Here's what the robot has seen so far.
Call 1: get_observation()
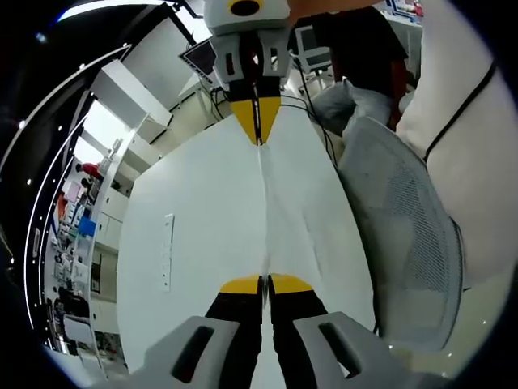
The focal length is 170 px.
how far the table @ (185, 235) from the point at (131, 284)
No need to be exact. approximately 47 cm
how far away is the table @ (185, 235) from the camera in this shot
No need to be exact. approximately 52 cm
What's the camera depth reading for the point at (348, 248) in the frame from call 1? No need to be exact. approximately 31 cm
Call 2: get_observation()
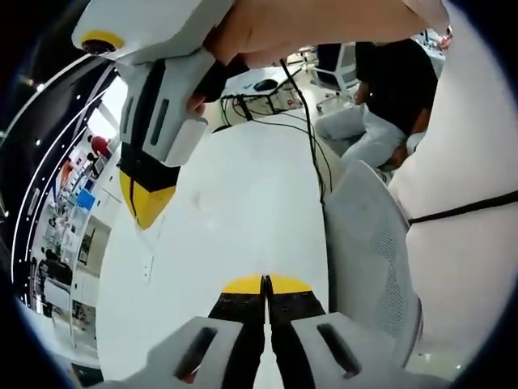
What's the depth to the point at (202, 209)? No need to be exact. approximately 54 cm
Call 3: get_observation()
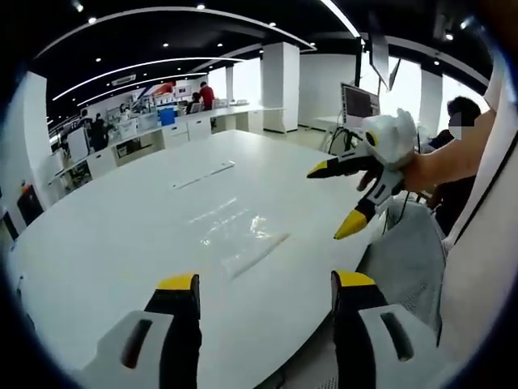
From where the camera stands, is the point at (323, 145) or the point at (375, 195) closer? the point at (375, 195)
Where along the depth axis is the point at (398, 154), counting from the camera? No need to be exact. approximately 17 cm
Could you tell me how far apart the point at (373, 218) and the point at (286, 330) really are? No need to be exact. approximately 38 cm
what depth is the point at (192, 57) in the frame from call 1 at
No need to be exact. approximately 54 cm
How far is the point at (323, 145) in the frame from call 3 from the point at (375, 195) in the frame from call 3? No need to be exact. approximately 280 cm
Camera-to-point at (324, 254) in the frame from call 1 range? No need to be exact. approximately 32 cm
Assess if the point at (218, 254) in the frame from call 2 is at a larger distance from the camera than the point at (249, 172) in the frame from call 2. no
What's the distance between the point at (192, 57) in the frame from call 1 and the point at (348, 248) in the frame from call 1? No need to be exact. approximately 91 cm
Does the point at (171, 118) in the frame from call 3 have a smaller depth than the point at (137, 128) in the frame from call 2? no
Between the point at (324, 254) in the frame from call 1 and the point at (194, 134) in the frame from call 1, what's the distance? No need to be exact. approximately 280 cm
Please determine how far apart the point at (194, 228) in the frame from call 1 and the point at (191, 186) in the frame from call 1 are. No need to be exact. approximately 19 cm
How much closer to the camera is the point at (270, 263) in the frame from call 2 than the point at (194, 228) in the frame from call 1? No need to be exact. 15 cm
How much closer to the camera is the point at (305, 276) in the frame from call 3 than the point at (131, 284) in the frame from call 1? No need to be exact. 26 cm
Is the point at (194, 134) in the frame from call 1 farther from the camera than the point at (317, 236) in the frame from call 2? yes
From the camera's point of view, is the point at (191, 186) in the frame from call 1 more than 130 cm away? no
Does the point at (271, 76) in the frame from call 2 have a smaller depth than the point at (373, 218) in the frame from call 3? no
